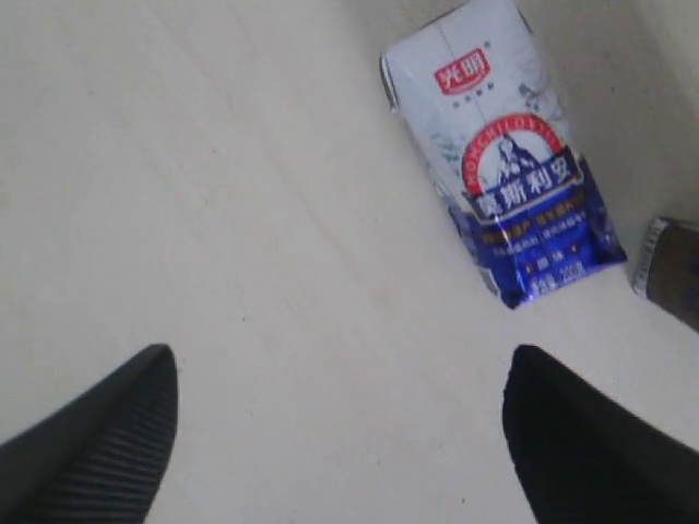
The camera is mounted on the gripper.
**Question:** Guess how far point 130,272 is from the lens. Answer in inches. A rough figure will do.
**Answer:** Depth: 10 in.

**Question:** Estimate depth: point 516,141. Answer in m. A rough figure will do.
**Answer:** About 0.18 m.

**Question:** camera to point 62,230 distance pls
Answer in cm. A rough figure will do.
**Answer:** Around 26 cm.

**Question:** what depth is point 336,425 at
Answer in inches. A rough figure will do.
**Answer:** Its depth is about 10 in.

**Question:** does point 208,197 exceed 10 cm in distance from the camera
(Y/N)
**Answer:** Y

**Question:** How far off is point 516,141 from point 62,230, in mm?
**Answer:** 207 mm or so.

